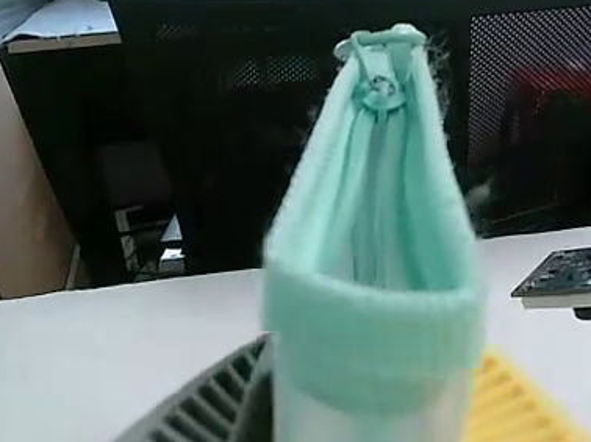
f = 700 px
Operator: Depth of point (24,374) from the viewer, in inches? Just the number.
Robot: 16.4
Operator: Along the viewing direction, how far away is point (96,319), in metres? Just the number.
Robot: 0.459
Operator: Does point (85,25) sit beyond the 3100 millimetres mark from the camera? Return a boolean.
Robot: False
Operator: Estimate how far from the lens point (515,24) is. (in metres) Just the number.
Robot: 0.514
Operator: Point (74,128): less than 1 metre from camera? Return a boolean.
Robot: False
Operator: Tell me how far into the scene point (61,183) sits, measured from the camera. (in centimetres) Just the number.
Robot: 136.3
